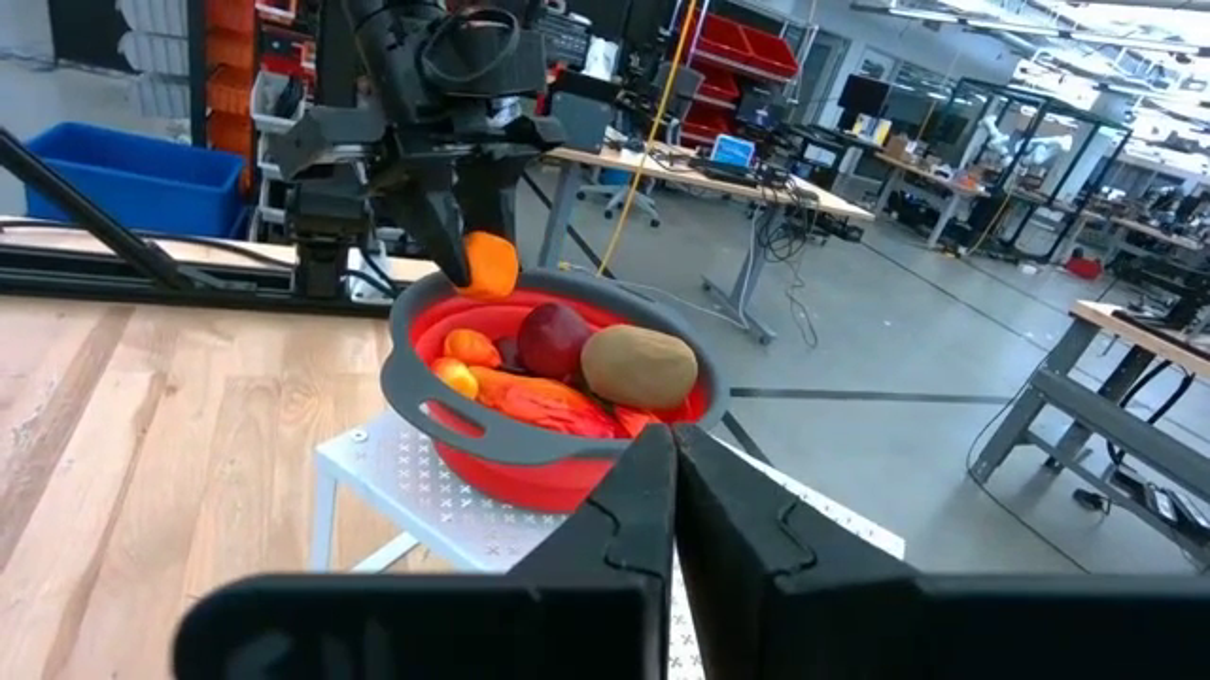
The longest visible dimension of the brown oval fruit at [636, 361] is 0.068 m.
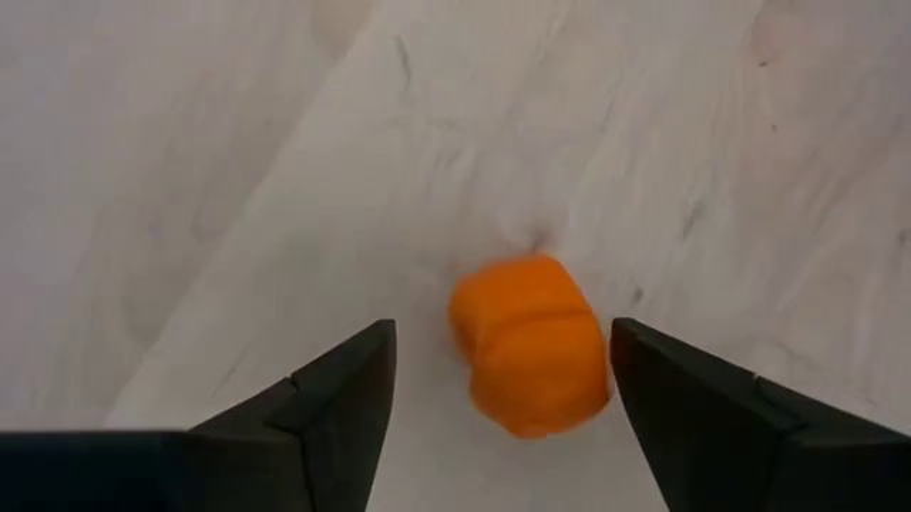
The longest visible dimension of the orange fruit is 0.039 m.
